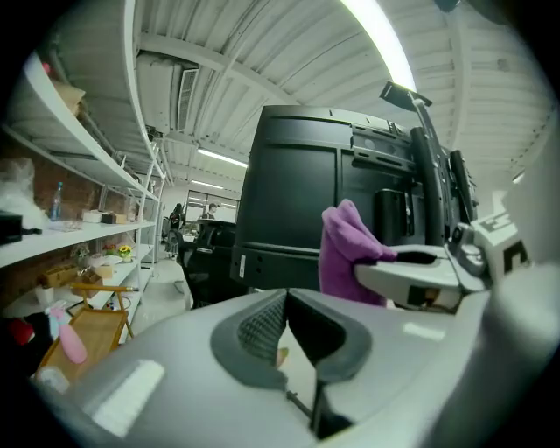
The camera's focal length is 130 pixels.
Query: Tell me the distance from the viewpoint to the point at (167, 271). Round it. Answer in a sentence.
Result: Relative to the camera, the point at (167, 271) sits at a depth of 226 cm.
Query: What is the depth value of the point at (241, 118)? Round it. Answer in a sentence.
Result: The point at (241, 118) sits 179 cm from the camera.
Query: Report the depth value at the point at (220, 230). Round it. Answer in a sentence.
Result: Judging by eye, the point at (220, 230) is 64 cm from the camera.
Query: How far from the camera would you say the point at (225, 148) is? Round it. Answer in a sentence.
Result: The camera sees the point at (225, 148) at a depth of 262 cm.
Query: What distance is the point at (191, 116) from the camera at? Round it. Answer in a sentence.
Result: The point at (191, 116) appears at a camera distance of 164 cm.
